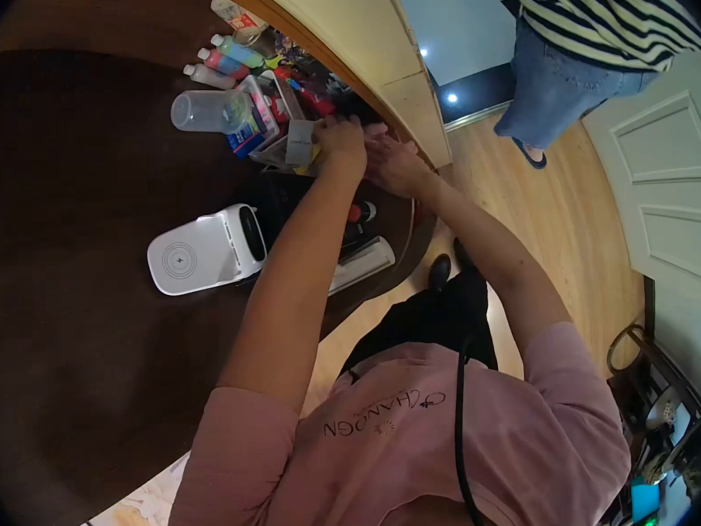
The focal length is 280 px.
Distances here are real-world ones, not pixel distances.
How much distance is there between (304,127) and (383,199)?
20.9 cm

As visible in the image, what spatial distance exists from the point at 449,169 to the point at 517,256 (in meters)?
0.968

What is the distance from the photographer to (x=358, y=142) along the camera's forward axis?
387 millimetres

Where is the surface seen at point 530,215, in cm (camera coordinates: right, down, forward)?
(83.0, -21.5, 106.6)

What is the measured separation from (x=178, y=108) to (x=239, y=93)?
0.141m

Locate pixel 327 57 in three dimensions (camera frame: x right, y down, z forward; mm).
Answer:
(-23, -220, 235)

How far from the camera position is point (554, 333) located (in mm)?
215

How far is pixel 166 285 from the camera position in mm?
270

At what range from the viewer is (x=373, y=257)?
0.508m

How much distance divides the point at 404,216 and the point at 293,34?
1.337 feet

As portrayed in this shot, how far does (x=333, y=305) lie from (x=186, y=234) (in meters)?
0.369

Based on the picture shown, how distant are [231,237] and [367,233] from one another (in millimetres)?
304

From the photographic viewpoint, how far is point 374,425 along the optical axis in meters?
0.209

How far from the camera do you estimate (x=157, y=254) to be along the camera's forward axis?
0.267 meters

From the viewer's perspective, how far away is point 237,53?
1.265ft

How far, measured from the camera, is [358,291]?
23.15 inches

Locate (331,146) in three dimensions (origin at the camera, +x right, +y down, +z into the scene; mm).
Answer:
(-27, -169, 375)

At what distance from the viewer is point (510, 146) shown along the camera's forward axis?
1.017 metres
